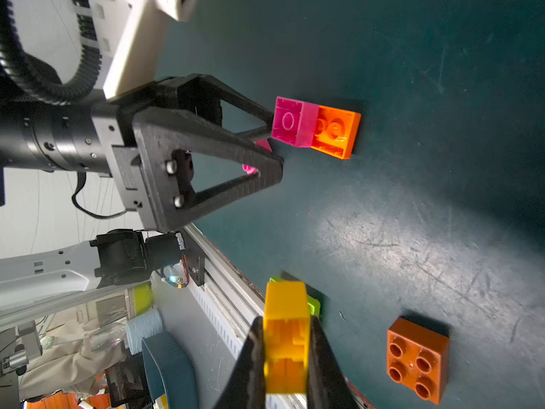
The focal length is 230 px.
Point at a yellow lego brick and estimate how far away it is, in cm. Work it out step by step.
Location: (287, 318)
Opposite edges: (264, 337), (309, 337)
Size in pixels = 309 − 264 = 45 px
Real size ≈ 1.5 cm
Depth = focal length × real size ÷ size in pixels = 230 × 1.5 ÷ 45 = 7.7 cm
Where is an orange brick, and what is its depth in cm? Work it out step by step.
Location: (416, 348)
Opposite edges: (405, 386), (429, 330)
Size in pixels = √((429 − 405)² + (386 − 330)²) = 61 px
Real size ≈ 3.8 cm
Depth = focal length × real size ÷ size in pixels = 230 × 3.8 ÷ 61 = 14.3 cm
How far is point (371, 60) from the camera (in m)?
0.17
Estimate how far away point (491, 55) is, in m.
0.12
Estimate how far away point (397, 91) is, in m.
0.15
